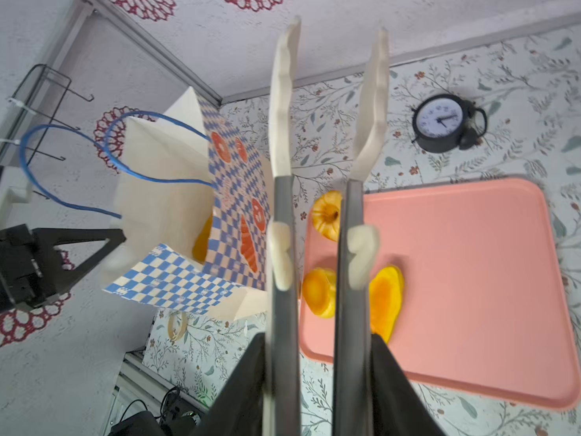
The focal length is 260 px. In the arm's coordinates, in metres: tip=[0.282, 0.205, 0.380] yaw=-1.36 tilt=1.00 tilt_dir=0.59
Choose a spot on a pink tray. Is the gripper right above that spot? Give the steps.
Pink tray: pixel (482, 336)
Going straight down, the gripper lands at: (316, 349)
Gap right in the picture ≈ 0.050 m
Gap up in the picture ≈ -0.004 m
Picture right, in the arm's axes = (cos(yaw), sin(yaw)) = (cos(-1.36), sin(-1.36)) = (0.209, -0.978)
Picture up, in the arm's axes = (-sin(yaw), cos(yaw)) = (0.978, 0.209)
Move = gap right · picture right + gap up · picture up = 0.050 · (0.209, -0.978) + (-0.004) · (0.978, 0.209) = (0.007, -0.050) m
Goal = tip + move = (0.282, 0.205) + (0.007, -0.050) = (0.289, 0.155) m
Distance to move = √(0.007² + (-0.050)²) = 0.050 m
Lined up (within 0.02 m)? 0.050 ≥ 0.02, so no
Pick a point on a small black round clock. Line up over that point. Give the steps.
Small black round clock: pixel (443, 129)
Going straight down, the gripper lands at: (316, 349)
Gap right in the picture ≈ 0.060 m
Gap up in the picture ≈ 0.290 m
Picture right, in the arm's axes = (cos(yaw), sin(yaw)) = (cos(-1.36), sin(-1.36)) = (0.209, -0.978)
Picture up, in the arm's axes = (-sin(yaw), cos(yaw)) = (0.978, 0.209)
Move = gap right · picture right + gap up · picture up = 0.060 · (0.209, -0.978) + 0.290 · (0.978, 0.209) = (0.296, 0.002) m
Goal = tip + move = (0.282, 0.205) + (0.296, 0.002) = (0.578, 0.207) m
Distance to move = √(0.296² + 0.002²) = 0.296 m
Lined up already (within 0.02 m)? 0.296 ≥ 0.02, so no
